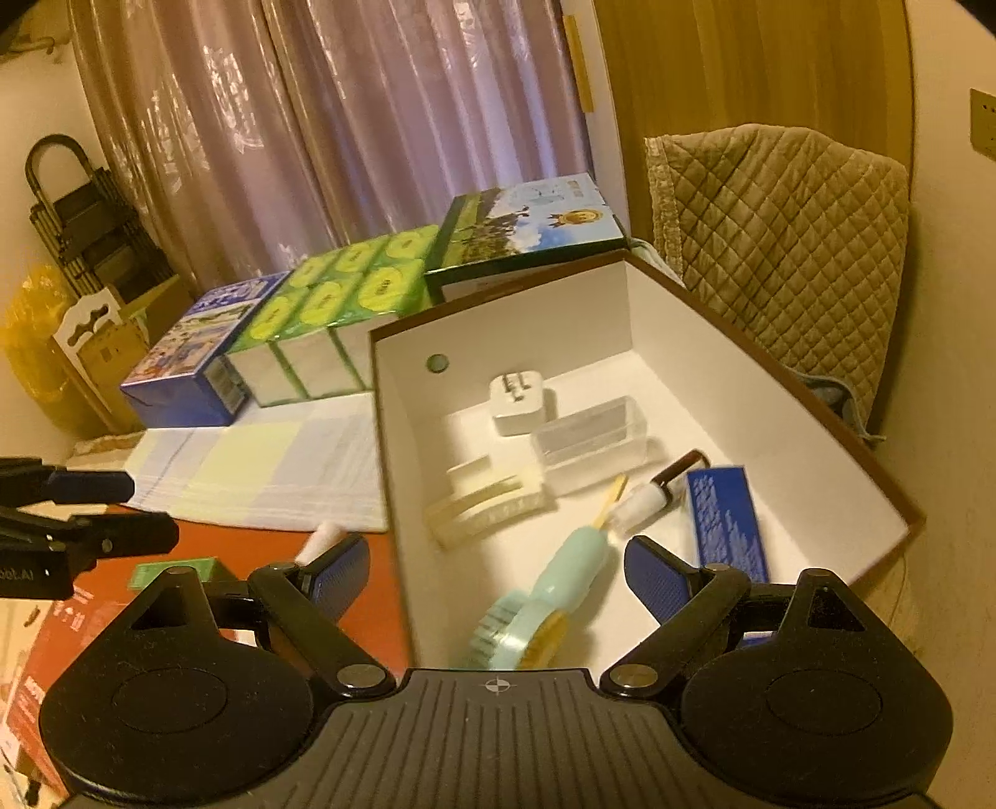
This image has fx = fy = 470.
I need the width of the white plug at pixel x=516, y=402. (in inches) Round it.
2 in.
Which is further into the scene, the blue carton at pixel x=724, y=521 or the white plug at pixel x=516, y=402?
The white plug.
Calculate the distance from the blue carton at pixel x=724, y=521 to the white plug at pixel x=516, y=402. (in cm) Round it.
22 cm.
